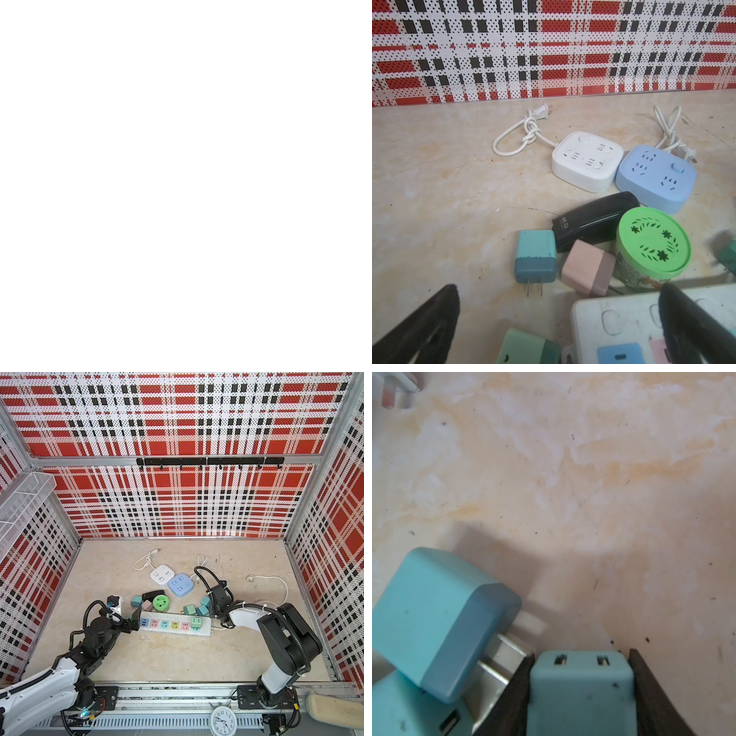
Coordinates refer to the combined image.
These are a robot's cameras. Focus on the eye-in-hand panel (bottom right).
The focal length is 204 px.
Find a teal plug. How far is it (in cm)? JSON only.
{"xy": [581, 690], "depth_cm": 7.3}
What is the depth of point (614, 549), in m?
0.104
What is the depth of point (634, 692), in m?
0.077
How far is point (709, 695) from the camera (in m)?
0.096
